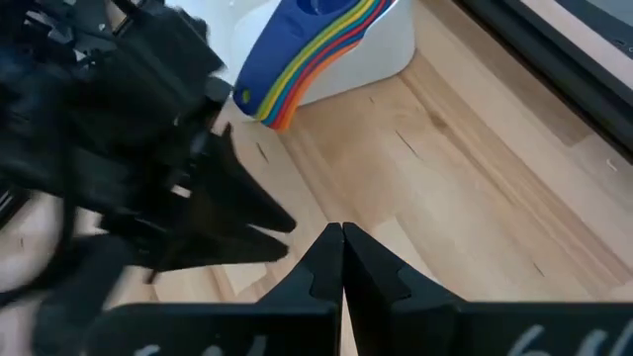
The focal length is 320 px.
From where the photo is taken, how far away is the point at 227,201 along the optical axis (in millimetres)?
201

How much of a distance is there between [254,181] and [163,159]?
61 mm

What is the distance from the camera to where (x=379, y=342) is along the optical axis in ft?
0.22

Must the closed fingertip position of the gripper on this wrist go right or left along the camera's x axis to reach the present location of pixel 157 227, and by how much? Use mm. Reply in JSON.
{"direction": "left", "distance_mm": 80}

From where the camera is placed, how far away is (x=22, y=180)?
0.476ft

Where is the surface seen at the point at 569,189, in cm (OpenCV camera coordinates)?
(16.0, 0.7, 19.9)

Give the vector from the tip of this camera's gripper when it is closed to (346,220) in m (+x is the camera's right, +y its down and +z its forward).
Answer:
(0.016, 0.015, 0.150)

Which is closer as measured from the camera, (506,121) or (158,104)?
(158,104)

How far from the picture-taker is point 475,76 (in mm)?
233

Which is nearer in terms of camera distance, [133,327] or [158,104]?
[133,327]

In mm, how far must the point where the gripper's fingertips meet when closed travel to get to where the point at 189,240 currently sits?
92

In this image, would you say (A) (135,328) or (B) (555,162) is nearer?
(A) (135,328)

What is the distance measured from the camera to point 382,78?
26.4 centimetres

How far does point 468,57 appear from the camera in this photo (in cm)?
23.7

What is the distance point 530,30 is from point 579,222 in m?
0.13

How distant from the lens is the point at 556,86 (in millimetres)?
210

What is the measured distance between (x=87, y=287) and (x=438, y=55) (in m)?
0.26

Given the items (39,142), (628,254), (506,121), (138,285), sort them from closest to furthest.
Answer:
(39,142) → (628,254) → (506,121) → (138,285)

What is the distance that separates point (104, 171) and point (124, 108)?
33mm

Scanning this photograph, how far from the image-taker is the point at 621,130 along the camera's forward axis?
0.18m

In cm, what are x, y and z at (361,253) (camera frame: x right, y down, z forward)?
(1.2, 1.9, 8.1)

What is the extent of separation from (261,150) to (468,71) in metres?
0.19

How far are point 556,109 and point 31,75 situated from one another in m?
0.29

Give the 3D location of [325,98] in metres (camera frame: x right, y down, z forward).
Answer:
(0.011, -0.071, 0.285)

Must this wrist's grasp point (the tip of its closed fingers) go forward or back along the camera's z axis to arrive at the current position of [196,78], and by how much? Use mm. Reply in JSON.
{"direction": "forward", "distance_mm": 36}

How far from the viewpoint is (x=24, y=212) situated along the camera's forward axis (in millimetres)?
486

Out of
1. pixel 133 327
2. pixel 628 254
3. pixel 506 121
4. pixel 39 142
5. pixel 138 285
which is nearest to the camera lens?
pixel 133 327
